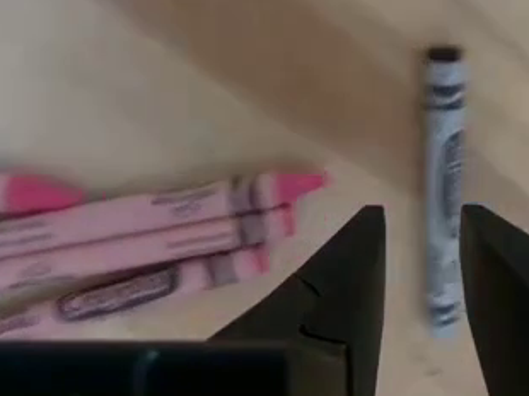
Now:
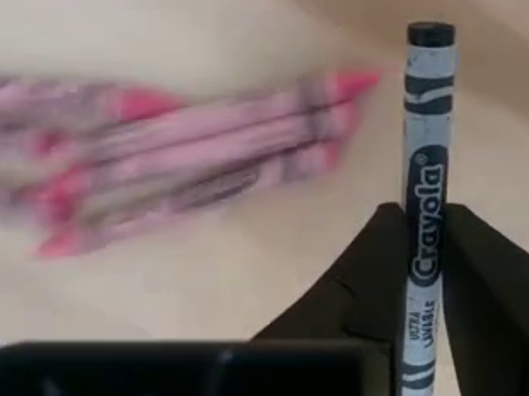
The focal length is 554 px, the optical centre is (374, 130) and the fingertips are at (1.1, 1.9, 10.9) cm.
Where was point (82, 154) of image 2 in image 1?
out of view
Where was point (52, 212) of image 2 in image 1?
out of view
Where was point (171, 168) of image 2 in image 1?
[64, 271]
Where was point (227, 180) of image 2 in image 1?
[135, 285]
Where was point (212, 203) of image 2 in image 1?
[113, 311]
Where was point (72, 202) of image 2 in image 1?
out of view
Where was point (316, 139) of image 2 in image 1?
[248, 244]
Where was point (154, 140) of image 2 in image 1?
[43, 240]
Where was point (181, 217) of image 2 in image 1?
[75, 326]
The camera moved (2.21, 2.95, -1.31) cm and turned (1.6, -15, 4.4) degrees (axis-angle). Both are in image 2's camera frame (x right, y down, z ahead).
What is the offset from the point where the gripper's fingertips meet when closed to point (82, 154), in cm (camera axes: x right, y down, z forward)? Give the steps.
In image 1: out of view, so can't triangulate
Estimated depth ≈ 14.8 cm
Right of the camera = (x - centre x) × depth / focal length = (82 - 374) × 14.8 / 554 = -7.8 cm
Down from the camera = (y - centre y) × depth / focal length = (154 - 130) × 14.8 / 554 = 0.6 cm
Offset = (right, down, depth) - fingertips = (-7.8, 0.6, 14.8) - (1.1, 1.9, 10.9) = (-8.9, -1.3, 3.9) cm
Would the fingertips close on that exact spot? no
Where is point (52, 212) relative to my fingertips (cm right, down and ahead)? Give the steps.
In image 1: out of view, so can't triangulate
Estimated depth ≈ 15.4 cm
Right of the camera ≈ -9.1 cm
Down from the camera ≈ 2.3 cm
Offset = (right, down, depth) - fingertips = (-9.1, 2.3, 15.4) - (1.1, 1.9, 10.9) = (-10.2, 0.4, 4.5) cm
Would the fingertips close on that exact spot? no
